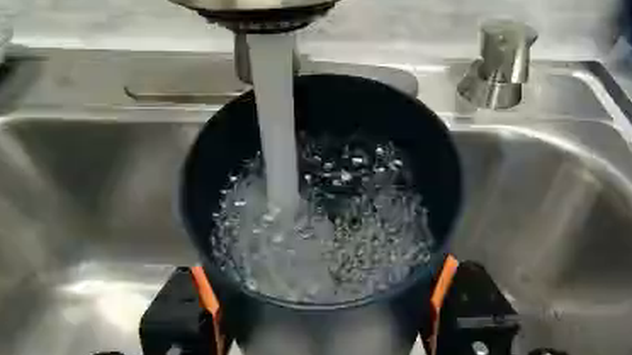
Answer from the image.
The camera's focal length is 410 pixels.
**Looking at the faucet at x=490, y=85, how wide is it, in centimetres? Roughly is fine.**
4 centimetres

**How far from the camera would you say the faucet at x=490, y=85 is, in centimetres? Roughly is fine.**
34 centimetres

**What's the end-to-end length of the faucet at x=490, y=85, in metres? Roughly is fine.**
0.07 metres

